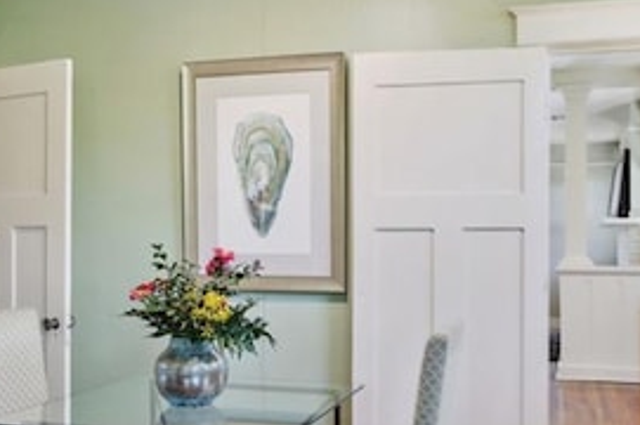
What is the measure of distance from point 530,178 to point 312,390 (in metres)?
1.19

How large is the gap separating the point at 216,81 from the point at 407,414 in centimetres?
170

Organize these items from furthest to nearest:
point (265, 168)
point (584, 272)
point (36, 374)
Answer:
point (584, 272) > point (265, 168) > point (36, 374)

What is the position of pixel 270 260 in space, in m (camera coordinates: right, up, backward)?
(-0.22, -0.22, -3.38)

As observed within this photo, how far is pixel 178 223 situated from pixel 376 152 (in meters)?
1.03

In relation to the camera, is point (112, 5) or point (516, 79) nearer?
point (516, 79)

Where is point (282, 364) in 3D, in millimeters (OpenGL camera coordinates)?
(-163, -678, -3363)

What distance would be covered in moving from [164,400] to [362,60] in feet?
5.20

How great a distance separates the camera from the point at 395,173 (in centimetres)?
315

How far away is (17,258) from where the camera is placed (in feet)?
11.8

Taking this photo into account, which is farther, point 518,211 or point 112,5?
point 112,5

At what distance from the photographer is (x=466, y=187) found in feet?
10.0

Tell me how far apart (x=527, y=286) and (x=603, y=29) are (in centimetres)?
106

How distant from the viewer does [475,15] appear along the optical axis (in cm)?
319

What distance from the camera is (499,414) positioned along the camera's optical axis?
3.00m

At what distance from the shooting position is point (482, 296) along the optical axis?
3.04m

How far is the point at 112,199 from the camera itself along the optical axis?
12.1 ft

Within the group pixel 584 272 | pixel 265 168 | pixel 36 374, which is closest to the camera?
pixel 36 374

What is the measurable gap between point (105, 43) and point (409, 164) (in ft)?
5.42

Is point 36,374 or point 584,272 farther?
point 584,272

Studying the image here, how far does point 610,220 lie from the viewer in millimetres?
7610

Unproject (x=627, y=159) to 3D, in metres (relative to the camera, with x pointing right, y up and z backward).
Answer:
(3.24, 0.56, -7.89)

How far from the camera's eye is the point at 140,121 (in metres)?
3.66
